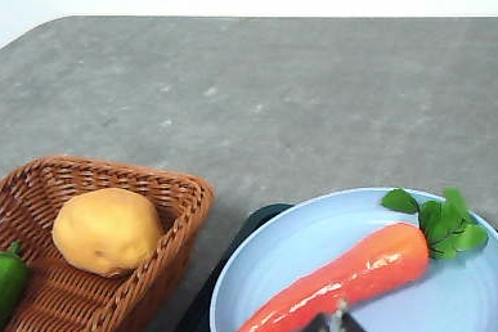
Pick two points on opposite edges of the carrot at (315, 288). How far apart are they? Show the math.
Physical size: about 12.2 cm
Edges: (251, 316), (426, 241)
Apparent size = sqrt((426 - 251)^2 + (316 - 241)^2) = 190 px
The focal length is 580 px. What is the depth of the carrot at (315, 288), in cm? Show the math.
Distance from the camera = focal length * physical size / apparent size = 580 * 12.2 / 190 = 37.2 cm
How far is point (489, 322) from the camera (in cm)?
35.4
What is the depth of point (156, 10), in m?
0.863
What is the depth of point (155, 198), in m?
0.447
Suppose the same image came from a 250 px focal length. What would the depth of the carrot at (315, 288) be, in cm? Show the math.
Distance from the camera = focal length * physical size / apparent size = 250 * 12.2 / 190 = 16.1 cm
